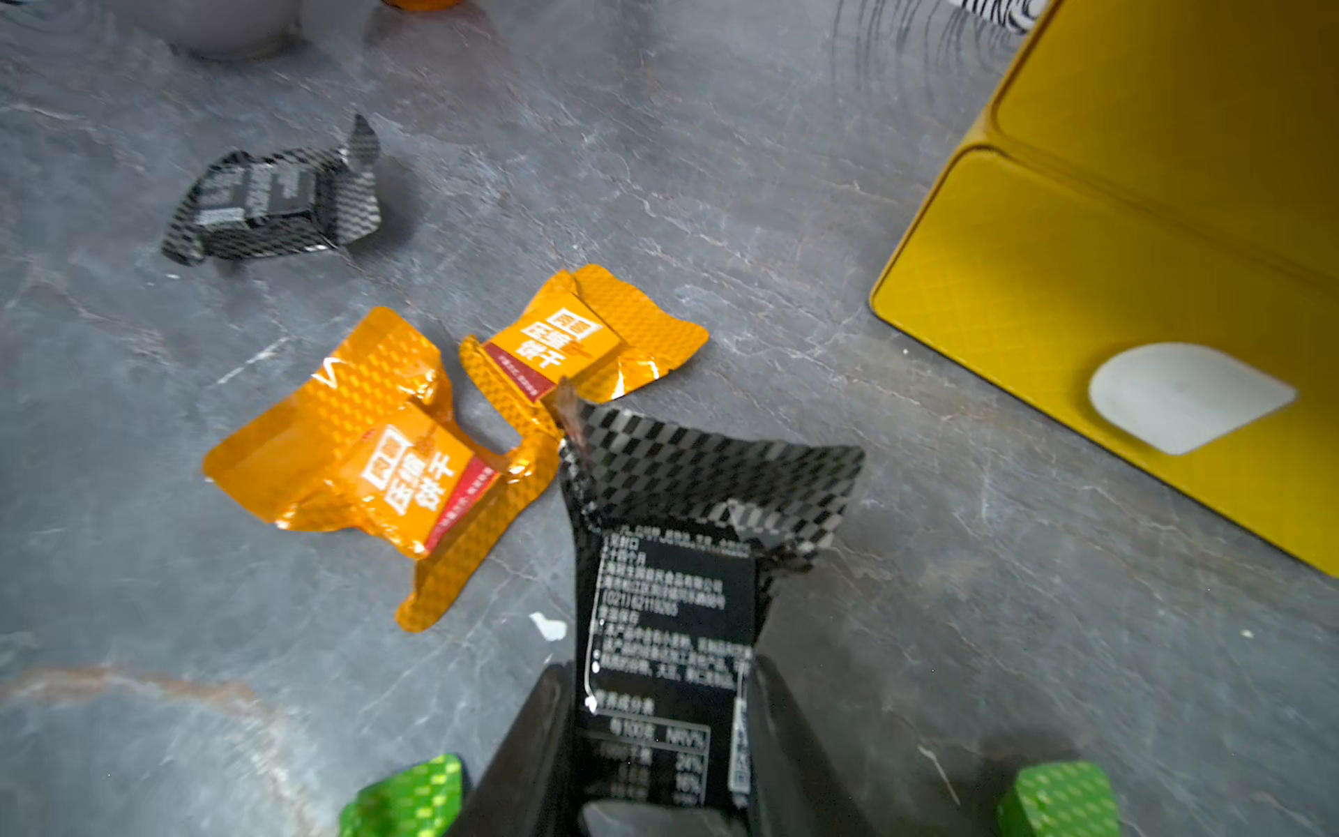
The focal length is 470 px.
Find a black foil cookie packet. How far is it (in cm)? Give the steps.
Pixel: (290, 201)
Opposite edges: (259, 157), (286, 253)
Apparent span = √((286 - 259)² + (253 - 157)²) = 100 px
True span ≈ 4.1 cm
Depth = focal length × true span / apparent span = 470 × 4.1 / 100 = 19.3 cm
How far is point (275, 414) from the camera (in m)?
0.143
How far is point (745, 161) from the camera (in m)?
0.259
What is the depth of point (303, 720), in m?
0.125
